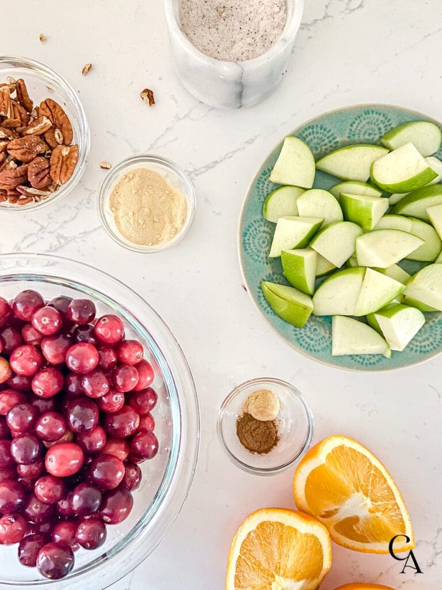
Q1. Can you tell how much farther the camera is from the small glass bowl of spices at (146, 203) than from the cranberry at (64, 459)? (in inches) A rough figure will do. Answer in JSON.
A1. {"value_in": 4}

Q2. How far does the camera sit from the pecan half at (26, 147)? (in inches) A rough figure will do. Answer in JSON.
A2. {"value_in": 20}

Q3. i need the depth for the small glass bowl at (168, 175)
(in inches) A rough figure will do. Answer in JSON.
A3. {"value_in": 21}

